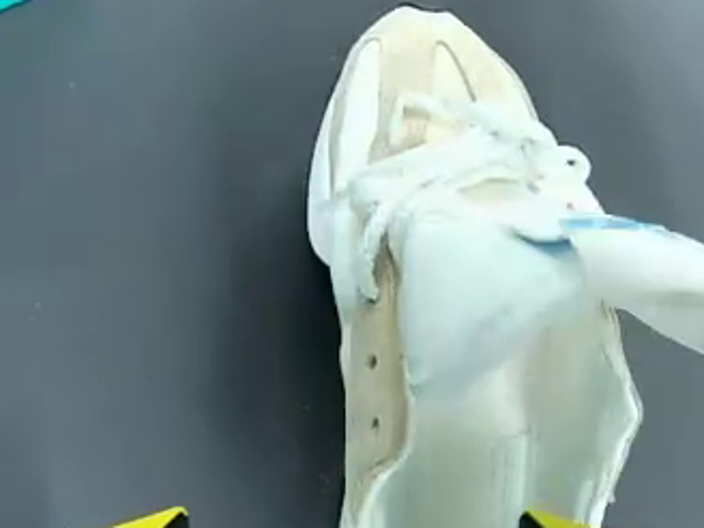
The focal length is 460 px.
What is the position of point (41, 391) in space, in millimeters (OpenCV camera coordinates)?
(-165, 60, 192)

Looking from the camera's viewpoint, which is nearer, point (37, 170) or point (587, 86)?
point (37, 170)

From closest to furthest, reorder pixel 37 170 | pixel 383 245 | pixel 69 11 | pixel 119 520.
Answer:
pixel 383 245
pixel 119 520
pixel 37 170
pixel 69 11

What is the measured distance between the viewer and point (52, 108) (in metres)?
0.222

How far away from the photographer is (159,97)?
22.4 centimetres

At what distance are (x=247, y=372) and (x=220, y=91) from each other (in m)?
0.148

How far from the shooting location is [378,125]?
0.152 m

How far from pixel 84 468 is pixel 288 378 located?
0.396 ft

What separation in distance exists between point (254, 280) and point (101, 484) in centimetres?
13.2

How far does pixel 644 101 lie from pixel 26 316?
15.46 inches

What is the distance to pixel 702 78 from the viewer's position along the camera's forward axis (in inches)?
10.02

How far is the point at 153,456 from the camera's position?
0.190 metres

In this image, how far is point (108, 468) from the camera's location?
0.615ft

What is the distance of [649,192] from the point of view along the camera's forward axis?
230 mm

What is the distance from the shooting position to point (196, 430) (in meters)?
0.194

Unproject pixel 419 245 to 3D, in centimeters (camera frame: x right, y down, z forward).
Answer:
(1.4, -0.4, 9.2)

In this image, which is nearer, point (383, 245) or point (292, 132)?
point (383, 245)
